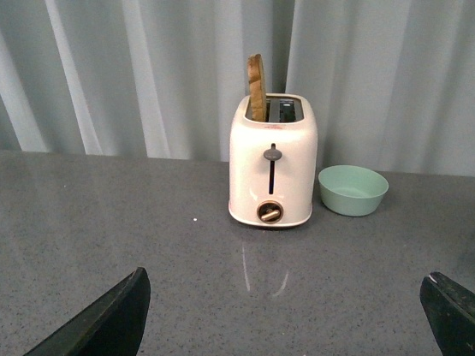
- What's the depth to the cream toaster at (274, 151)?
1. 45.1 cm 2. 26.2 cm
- 1.
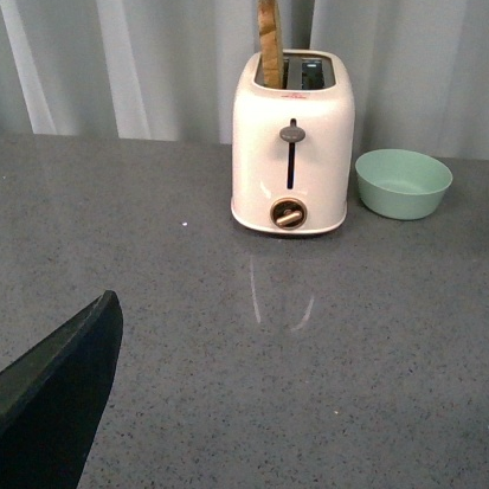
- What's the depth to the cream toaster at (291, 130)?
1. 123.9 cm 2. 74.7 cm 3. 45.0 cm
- 3.
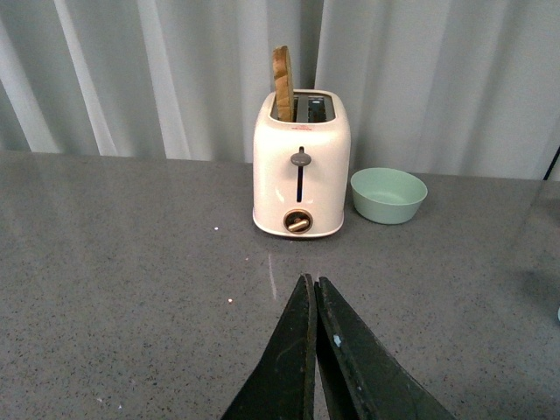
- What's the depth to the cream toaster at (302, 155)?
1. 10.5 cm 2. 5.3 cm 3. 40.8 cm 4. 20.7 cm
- 3.
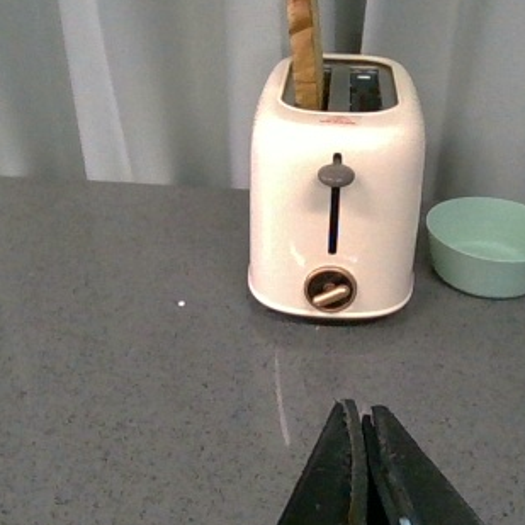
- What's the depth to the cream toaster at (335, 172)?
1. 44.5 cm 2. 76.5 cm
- 1.
